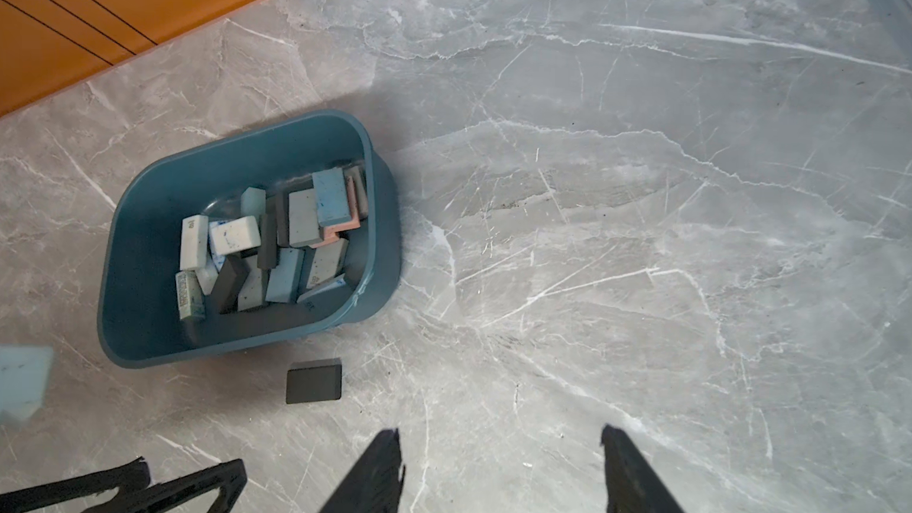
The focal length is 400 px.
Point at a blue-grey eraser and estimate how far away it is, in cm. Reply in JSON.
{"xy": [330, 190], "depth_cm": 33.3}
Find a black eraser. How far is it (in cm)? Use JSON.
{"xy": [314, 377], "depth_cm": 32.3}
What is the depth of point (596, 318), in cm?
29.5
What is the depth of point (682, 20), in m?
0.34
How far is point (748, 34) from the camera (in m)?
0.33
